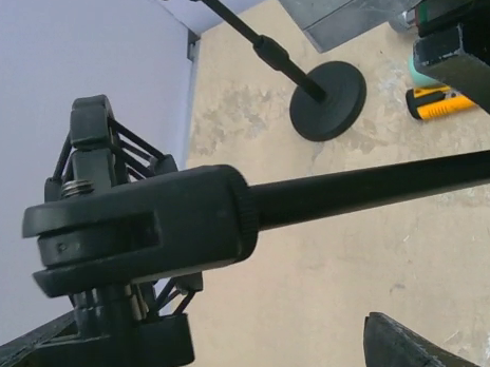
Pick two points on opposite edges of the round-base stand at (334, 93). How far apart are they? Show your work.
True span ≈ 10.8 cm
Edges: (297, 131), (358, 70)
Apparent span = sqrt((358 - 297)^2 + (131 - 70)^2) = 86 px
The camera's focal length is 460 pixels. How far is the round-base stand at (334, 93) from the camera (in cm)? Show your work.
Distance from the camera = focal length * true span / apparent span = 460 * 10.8 / 86 = 57.8 cm
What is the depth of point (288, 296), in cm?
58.3
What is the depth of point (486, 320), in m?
0.433
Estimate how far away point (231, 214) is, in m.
0.086
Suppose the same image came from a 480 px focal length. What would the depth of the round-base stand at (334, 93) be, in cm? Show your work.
Distance from the camera = focal length * true span / apparent span = 480 * 10.8 / 86 = 60.3 cm
